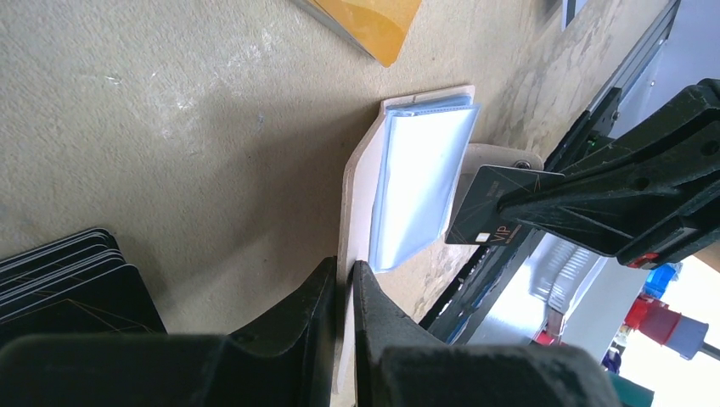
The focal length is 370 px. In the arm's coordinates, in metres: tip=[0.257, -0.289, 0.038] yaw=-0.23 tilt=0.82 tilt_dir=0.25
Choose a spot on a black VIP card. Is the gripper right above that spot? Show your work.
Black VIP card: pixel (478, 228)
Where the gripper would land: (300, 235)
Offset right in the picture ≈ 0.134 m
Offset up in the picture ≈ -0.043 m
Picture right, in the arm's axes = (cos(yaw), sin(yaw)) = (cos(-0.23), sin(-0.23)) = (0.974, -0.228)
Picture up, in the arm's axes = (-sin(yaw), cos(yaw)) = (0.228, 0.974)
Move = offset right × picture right + offset up × picture up = 0.134 × (0.974, -0.228) + (-0.043) × (0.228, 0.974) = (0.121, -0.072) m
New position = tip + move = (0.257, -0.289) + (0.121, -0.072) = (0.378, -0.361) m
Length of the move = √(0.121² + (-0.072)²) = 0.141 m
Lined up (within 0.02 m)? 0.141 ≥ 0.02, so no
